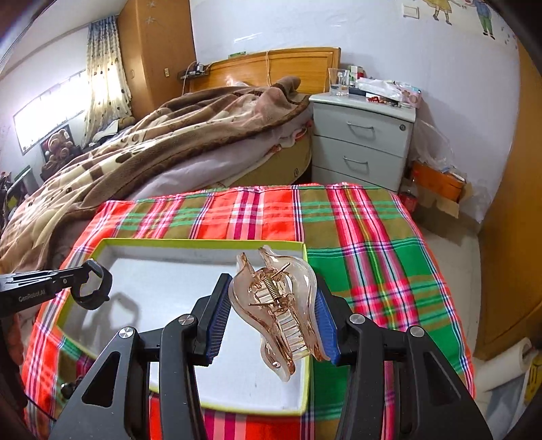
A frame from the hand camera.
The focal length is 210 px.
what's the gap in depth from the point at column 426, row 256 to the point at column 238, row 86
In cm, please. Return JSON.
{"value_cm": 91.4}
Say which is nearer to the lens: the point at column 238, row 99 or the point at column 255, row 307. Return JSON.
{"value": "point at column 255, row 307"}
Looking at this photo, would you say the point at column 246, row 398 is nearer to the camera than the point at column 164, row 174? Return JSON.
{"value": true}
